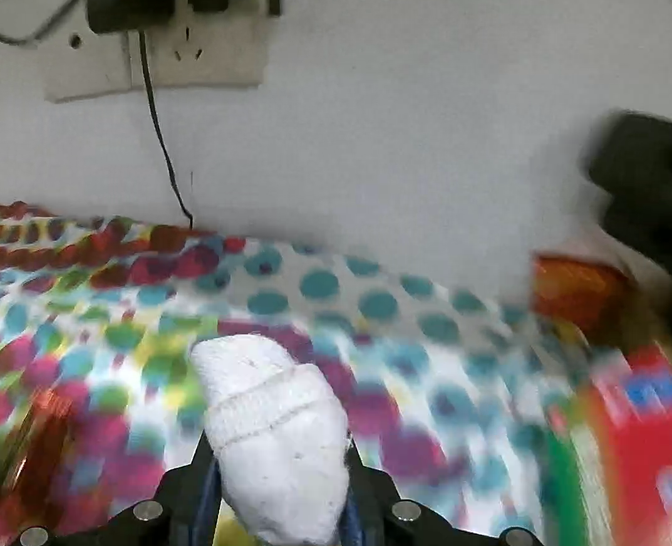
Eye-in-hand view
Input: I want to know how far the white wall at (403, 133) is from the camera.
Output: 22.2 cm
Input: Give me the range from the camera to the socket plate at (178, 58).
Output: 20.1 cm
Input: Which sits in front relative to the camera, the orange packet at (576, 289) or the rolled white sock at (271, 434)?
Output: the rolled white sock
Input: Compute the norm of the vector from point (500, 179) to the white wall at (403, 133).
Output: 6.8 cm
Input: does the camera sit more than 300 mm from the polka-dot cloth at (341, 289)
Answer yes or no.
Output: no
